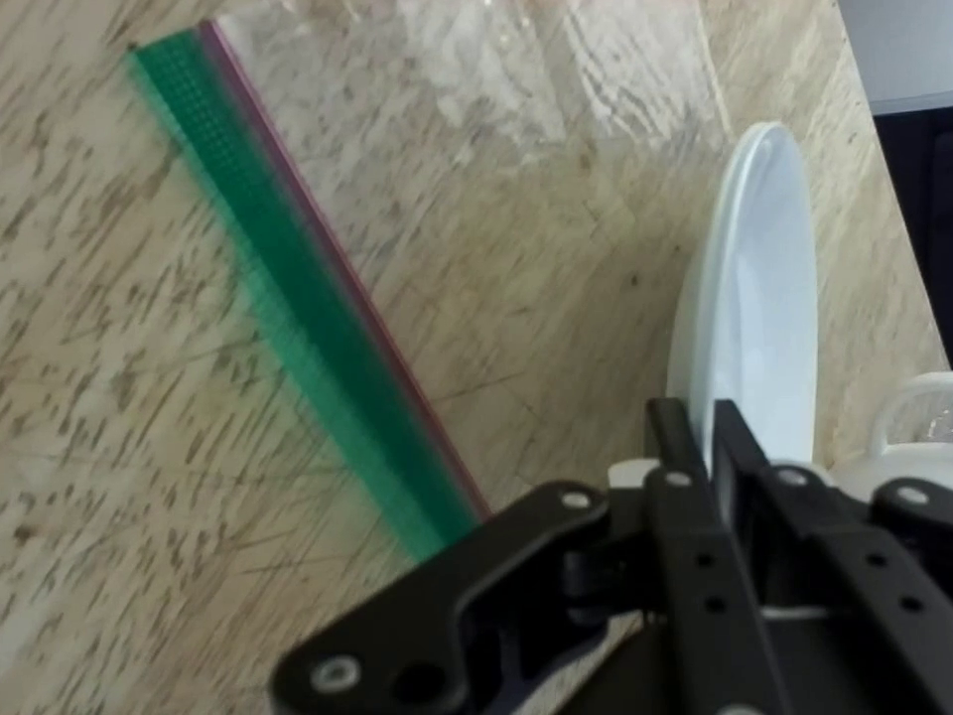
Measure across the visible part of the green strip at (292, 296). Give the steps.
True span ≈ 1.8 cm
Edges: (257, 317), (330, 274)
Span in the image = √((330 - 257)² + (317 - 274)²) = 85 px
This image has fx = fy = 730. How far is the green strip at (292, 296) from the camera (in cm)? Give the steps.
Distance = focal length · true span / span in the image = 730 · 1.8 / 85 = 15.5 cm
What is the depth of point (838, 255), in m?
0.353
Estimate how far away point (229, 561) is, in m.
0.148
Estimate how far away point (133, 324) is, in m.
0.130
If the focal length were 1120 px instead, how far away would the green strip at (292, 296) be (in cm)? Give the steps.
Distance = focal length · true span / span in the image = 1120 · 1.8 / 85 = 23.7 cm
